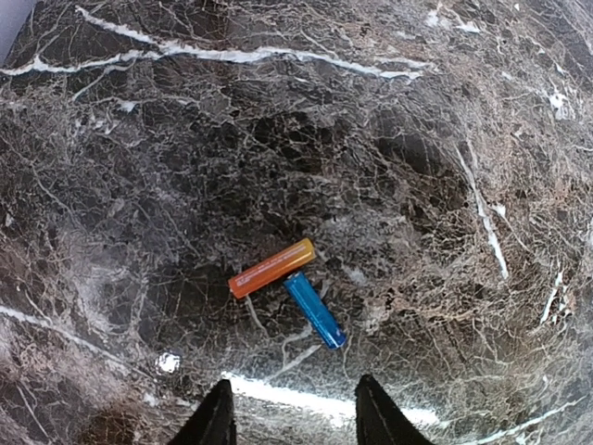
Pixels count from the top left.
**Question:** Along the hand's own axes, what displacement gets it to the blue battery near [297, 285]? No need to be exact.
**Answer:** 0.00 m right / 0.00 m up / 0.06 m forward

